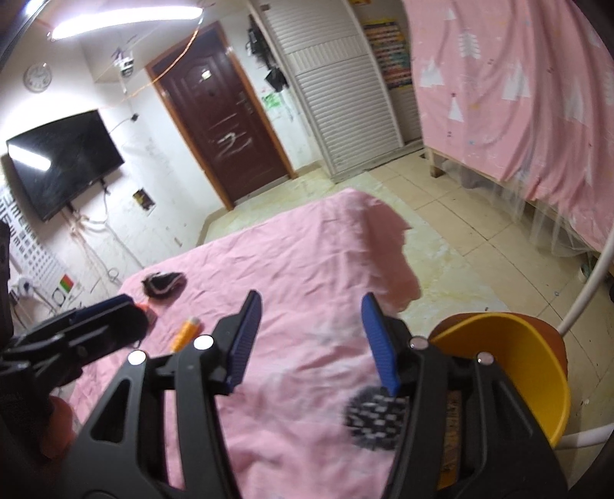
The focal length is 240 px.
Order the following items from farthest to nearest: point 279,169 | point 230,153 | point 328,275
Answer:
point 279,169, point 230,153, point 328,275

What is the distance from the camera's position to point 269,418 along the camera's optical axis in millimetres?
136

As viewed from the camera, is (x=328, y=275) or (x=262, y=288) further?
(x=262, y=288)

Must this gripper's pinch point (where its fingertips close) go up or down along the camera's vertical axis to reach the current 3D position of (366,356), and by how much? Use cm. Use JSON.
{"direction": "down", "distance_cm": 4.5}

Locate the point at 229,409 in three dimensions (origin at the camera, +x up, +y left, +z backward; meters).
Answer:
(-0.140, 0.068, -0.151)

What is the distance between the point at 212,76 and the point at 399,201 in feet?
7.213

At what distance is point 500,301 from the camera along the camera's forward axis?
0.748 metres

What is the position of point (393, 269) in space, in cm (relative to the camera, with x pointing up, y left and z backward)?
(-4.1, -12.1, -33.3)

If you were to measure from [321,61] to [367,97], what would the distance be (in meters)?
0.496

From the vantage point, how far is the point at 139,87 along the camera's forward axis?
161.2 cm

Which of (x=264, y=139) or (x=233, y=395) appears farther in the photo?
(x=264, y=139)

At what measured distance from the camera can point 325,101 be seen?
5.478 ft

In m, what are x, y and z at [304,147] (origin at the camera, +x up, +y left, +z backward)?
(1.038, 0.073, -2.461)

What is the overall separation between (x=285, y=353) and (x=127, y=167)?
2.090 m

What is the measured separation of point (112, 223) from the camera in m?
1.141

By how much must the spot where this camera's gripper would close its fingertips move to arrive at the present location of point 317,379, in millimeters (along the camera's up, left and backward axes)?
(-59, -3, -16)

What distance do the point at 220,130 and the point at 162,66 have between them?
107.4 centimetres

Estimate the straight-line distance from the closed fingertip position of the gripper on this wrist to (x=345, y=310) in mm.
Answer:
64

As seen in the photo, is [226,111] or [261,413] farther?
[226,111]

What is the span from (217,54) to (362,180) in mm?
1996

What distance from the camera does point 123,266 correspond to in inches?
44.50

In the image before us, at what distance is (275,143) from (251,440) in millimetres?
2554

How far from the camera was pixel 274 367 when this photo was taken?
162 millimetres

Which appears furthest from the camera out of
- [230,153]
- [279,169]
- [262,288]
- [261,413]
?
[279,169]

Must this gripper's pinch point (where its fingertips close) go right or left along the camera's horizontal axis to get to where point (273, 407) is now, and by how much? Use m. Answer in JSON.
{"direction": "left", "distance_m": 0.028}

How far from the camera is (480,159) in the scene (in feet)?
3.264

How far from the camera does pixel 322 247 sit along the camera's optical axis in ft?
0.821
